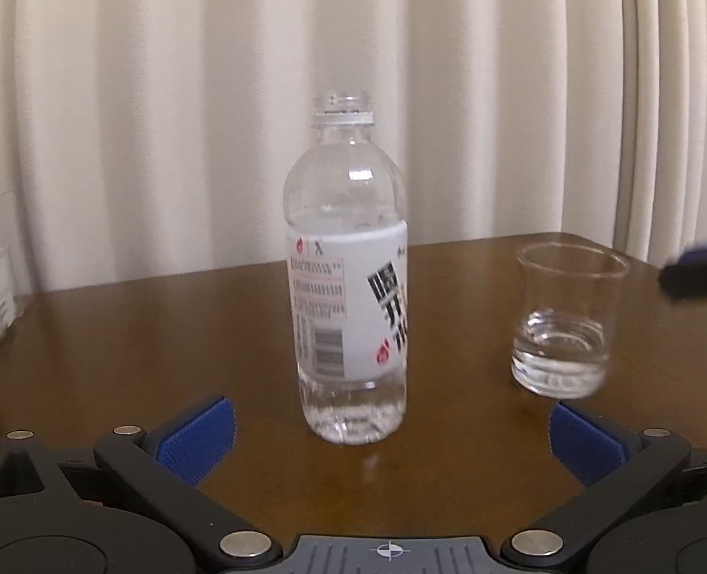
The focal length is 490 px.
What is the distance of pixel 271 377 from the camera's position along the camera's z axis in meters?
0.331

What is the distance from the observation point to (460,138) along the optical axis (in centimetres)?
63.5

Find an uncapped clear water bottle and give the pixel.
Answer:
(348, 274)

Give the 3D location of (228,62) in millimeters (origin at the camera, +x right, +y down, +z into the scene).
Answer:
(-151, -265, 529)

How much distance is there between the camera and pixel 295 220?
0.232 metres

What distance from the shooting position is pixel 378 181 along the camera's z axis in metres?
0.230

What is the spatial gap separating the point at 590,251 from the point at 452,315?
0.143m

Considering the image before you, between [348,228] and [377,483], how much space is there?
0.409 feet

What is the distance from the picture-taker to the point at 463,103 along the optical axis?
2.021ft

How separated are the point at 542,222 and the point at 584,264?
42.5cm

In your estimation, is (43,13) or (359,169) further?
(43,13)

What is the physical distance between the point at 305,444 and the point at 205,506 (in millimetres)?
199

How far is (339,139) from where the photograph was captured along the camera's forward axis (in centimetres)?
22.3

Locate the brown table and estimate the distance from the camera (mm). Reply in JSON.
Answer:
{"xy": [127, 353], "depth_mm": 364}

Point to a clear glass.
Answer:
(566, 320)

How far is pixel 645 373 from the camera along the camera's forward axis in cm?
30.8

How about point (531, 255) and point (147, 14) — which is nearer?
point (531, 255)

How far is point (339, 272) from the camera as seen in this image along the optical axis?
228 mm

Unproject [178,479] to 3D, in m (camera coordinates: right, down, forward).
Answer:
(-0.031, 0.033, 0.077)

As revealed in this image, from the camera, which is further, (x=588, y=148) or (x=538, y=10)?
(x=588, y=148)
